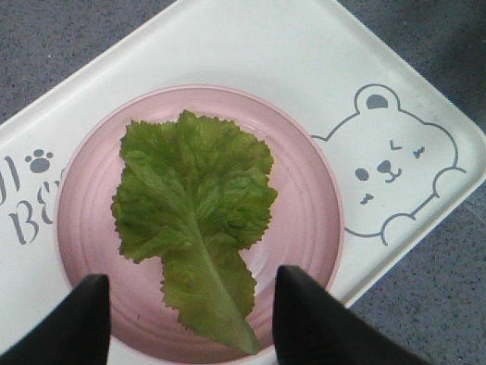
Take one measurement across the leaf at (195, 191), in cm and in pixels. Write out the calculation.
Real size ≈ 14.7 cm
Edge pixels: (180, 322), (204, 116)
Size in pixels = √((204 − 180)² + (322 − 116)²) = 207 px
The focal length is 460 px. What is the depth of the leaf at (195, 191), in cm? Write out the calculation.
Distance from the camera = focal length × real size ÷ size in pixels = 460 × 14.7 ÷ 207 = 32.7 cm
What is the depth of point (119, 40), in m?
0.38
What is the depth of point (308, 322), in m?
0.09
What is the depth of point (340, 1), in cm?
39.1
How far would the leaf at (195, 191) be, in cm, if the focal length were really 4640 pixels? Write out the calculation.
Distance from the camera = focal length × real size ÷ size in pixels = 4640 × 14.7 ÷ 207 = 329.5 cm
